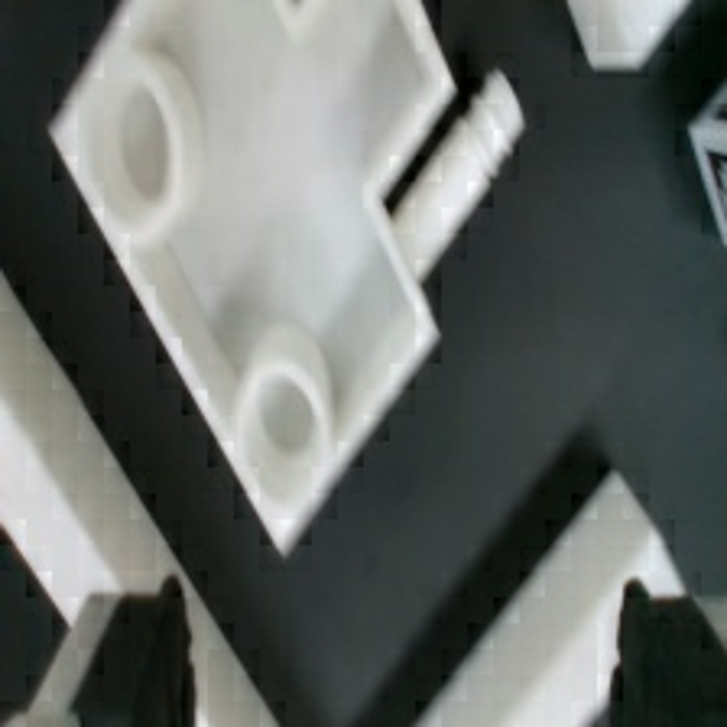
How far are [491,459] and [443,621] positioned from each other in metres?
0.046

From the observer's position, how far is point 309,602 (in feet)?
0.707

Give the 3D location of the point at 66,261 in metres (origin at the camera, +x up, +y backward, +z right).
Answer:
(0.020, -0.190, -0.111)

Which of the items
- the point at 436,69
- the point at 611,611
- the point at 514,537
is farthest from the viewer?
the point at 514,537

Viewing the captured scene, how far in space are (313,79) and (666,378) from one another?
15.2 centimetres

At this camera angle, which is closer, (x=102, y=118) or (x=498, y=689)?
(x=102, y=118)

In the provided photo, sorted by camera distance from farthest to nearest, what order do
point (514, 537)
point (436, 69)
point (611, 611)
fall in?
point (514, 537)
point (611, 611)
point (436, 69)

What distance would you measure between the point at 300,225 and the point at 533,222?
87 mm

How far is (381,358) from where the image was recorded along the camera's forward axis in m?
0.186

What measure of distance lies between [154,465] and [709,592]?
0.770 feet

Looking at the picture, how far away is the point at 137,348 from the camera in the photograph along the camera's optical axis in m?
0.196

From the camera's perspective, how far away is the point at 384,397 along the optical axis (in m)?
0.172

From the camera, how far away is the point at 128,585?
0.603 feet

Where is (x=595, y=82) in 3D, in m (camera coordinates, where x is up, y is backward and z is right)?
(0.056, -0.185, 0.082)

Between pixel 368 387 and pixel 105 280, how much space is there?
101 mm

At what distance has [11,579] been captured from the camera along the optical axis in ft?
0.688

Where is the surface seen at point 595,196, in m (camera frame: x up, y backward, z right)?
(0.034, -0.192, 0.085)

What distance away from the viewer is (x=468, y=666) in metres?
0.220

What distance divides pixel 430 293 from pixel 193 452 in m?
0.100

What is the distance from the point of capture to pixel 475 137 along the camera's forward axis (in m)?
0.171

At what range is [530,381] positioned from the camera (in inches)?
7.99

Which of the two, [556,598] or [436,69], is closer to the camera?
[436,69]

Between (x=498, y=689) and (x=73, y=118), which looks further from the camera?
(x=498, y=689)
